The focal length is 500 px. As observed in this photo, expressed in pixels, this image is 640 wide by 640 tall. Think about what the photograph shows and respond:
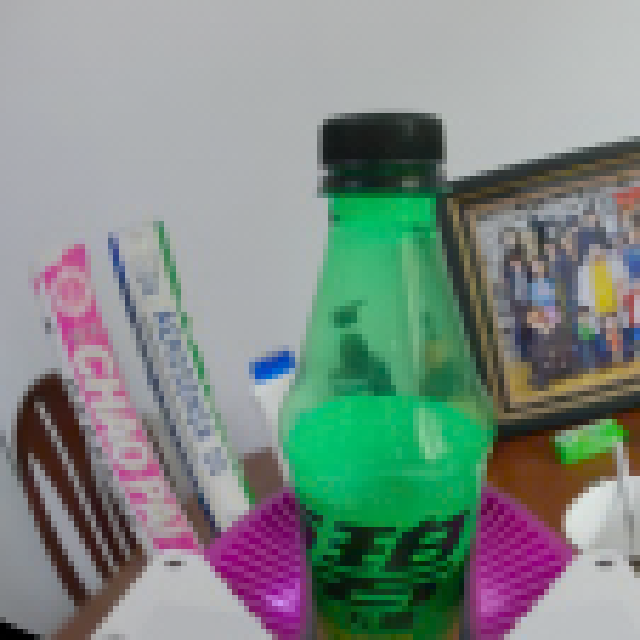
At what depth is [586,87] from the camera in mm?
565

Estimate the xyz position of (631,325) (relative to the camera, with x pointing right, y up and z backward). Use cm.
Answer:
(40.2, -1.2, -55.5)

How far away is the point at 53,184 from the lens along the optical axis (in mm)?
873

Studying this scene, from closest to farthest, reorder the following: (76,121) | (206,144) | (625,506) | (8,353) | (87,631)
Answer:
(625,506) < (87,631) < (206,144) < (76,121) < (8,353)

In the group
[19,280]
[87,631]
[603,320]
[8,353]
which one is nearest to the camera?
[87,631]

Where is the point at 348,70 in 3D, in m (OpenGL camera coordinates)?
(0.032, 0.365, -0.665)

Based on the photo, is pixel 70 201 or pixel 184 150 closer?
pixel 184 150

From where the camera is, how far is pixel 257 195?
74.9cm

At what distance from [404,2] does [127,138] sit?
52.2 centimetres

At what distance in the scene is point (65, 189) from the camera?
86.5 centimetres

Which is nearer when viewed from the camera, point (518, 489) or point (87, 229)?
point (518, 489)

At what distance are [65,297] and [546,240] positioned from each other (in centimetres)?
57.3

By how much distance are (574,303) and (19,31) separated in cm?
126.4

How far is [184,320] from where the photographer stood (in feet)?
1.76

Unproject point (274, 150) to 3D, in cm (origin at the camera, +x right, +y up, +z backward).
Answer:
(-7.4, 25.7, -72.5)

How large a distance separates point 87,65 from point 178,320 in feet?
2.08

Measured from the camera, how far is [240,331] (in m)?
0.81

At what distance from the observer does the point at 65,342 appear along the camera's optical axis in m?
0.45

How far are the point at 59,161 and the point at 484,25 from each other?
0.81 metres

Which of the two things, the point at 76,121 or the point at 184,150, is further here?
the point at 76,121

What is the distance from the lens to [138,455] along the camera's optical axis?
18.86 inches

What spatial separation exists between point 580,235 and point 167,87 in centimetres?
69.4

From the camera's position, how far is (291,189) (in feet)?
2.40
